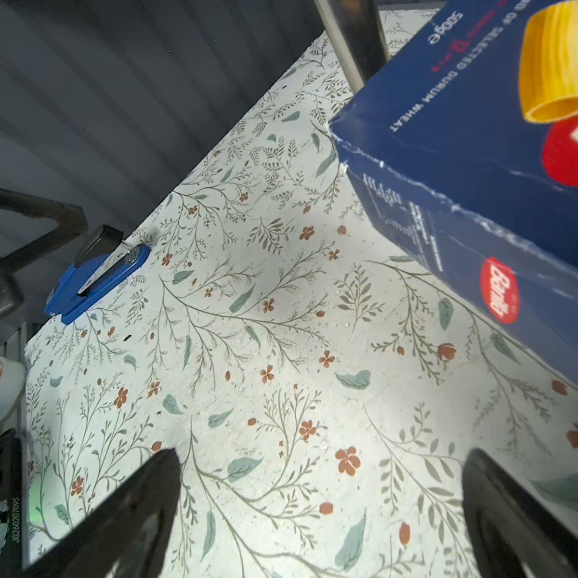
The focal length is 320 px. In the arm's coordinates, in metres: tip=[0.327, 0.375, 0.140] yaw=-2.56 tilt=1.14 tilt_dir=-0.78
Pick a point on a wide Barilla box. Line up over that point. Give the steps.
Wide Barilla box: at (569, 145)
Spot straight below the gripper: (405, 498)
Gap right in the picture ≈ 0.091 m
Gap up in the picture ≈ 0.074 m
Picture right, in the arm's axes = (cos(yaw), sin(yaw)) = (cos(-2.56), sin(-2.56)) = (-0.836, -0.549)
Picture up, in the arm's axes = (-sin(yaw), cos(yaw)) = (0.549, -0.836)
Move = gap right × picture right + gap up × picture up = 0.091 × (-0.836, -0.549) + 0.074 × (0.549, -0.836) = (-0.035, -0.112) m
New position = tip + move = (0.327, 0.375) + (-0.035, -0.112) = (0.292, 0.263) m
Distance to move = √((-0.035)² + (-0.112)²) = 0.117 m
Lined up before moving (within 0.02 m)? 0.117 ≥ 0.02, so no
